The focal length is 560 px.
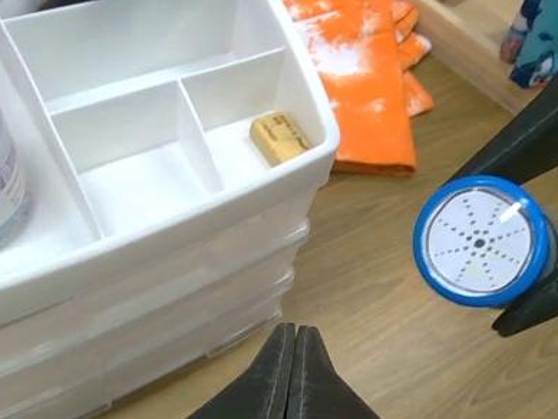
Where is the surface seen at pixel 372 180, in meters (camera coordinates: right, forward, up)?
(0.098, 0.590, 0.030)

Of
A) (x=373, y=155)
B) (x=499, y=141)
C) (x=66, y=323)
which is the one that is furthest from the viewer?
(x=373, y=155)

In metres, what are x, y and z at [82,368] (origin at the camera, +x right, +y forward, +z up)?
(-0.123, 0.351, -0.099)

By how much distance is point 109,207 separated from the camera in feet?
0.943

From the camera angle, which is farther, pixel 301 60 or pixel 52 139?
pixel 301 60

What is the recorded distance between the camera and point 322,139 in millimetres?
307

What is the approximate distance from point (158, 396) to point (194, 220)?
0.723 ft

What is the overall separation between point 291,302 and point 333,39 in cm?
30.2

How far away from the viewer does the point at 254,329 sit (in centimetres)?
47.9

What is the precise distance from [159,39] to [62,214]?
11.4 centimetres

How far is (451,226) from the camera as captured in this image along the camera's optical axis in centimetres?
11.5

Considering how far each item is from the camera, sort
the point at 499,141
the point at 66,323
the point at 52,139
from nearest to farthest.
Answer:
the point at 499,141 → the point at 52,139 → the point at 66,323

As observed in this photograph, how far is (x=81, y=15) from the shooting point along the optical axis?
0.290 metres

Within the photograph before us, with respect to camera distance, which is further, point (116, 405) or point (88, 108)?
point (116, 405)

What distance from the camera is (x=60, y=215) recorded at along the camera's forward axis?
0.280 meters

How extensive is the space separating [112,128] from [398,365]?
0.323 meters

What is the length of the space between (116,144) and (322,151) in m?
0.105

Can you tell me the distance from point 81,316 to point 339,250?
28.9 cm

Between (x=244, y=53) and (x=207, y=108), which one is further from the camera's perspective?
(x=244, y=53)

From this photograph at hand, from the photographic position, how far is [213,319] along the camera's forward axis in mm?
407

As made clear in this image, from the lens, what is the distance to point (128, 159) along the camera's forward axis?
0.305m

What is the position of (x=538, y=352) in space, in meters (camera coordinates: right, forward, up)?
(0.249, 0.510, -0.136)

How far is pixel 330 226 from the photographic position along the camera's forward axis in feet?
1.808
